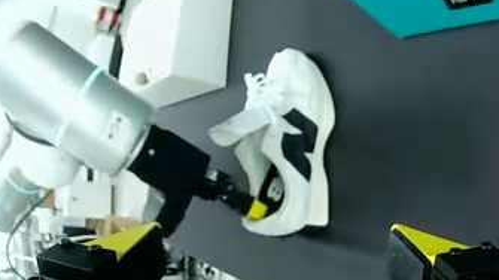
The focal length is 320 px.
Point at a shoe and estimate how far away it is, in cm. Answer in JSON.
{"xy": [283, 125], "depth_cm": 43.7}
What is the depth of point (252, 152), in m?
0.46
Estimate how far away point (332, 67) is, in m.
0.49
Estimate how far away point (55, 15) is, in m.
3.40
